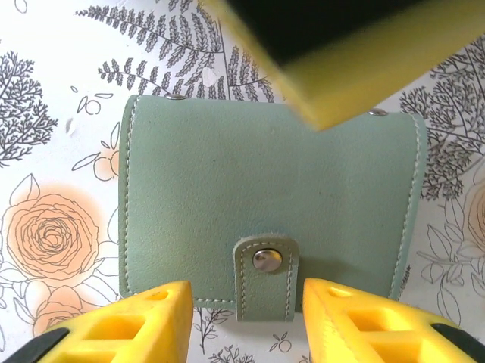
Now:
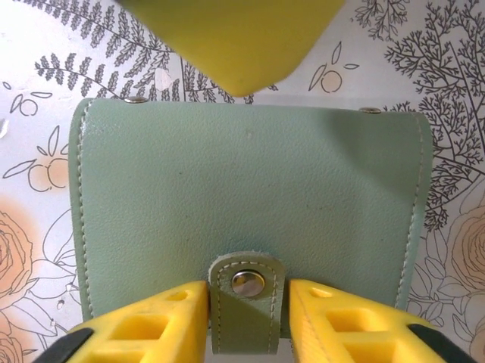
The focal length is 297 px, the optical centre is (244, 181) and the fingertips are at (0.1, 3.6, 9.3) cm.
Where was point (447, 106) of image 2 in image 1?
[458, 88]
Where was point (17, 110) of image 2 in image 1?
[83, 110]
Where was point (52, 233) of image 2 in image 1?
[115, 217]
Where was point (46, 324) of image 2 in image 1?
[112, 299]
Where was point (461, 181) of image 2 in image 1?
[474, 155]
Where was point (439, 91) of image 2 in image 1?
[451, 76]
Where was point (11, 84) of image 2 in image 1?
[78, 87]
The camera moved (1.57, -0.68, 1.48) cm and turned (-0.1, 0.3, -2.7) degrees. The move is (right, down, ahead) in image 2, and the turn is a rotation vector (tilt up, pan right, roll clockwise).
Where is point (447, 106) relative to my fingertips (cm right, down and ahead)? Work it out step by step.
In image 1: (458, 88)
Lens distortion: small
Without the rotation = (458, 88) rotated by (0.1, -0.3, 2.7) degrees = (460, 98)
Parallax in x = 460 - 447 = 13 px
Pixels from centre = 460 - 244 = 216 px
Depth = (focal length * move right - pixels from centre * move ahead) / parallax = (297 * 1.57 - 216 * 1.48) / 13 = (466.29 - 319.68) / 13 = 146.61 / 13 = 11.3 cm
Right of the camera ~ 7.9 cm
Down from the camera ~ -2.9 cm
Offset = (right, down, depth) - fingertips = (7.9, -2.9, 11.3) - (0.1, 3.6, 9.3) = (7.8, -6.5, 2.0) cm
Between the fingers? no
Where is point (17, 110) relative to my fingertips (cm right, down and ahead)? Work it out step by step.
In image 1: (83, 110)
Lens distortion: small
Without the rotation = (83, 110) rotated by (0.1, -0.3, 2.7) degrees = (84, 102)
Parallax in x = 84 - 17 = 67 px
Pixels from centre = 84 - 244 = -160 px
Depth = (focal length * move right - pixels from centre * move ahead) / parallax = (297 * 1.57 - (-160) * 1.48) / 67 = (466.29 - (-236.8)) / 67 = 703.09 / 67 = 10.5 cm
Right of the camera ~ -8.2 cm
Down from the camera ~ -2.6 cm
Offset = (right, down, depth) - fingertips = (-8.2, -2.6, 10.5) - (0.1, 3.6, 9.3) = (-8.3, -6.2, 1.2) cm
Between the fingers? no
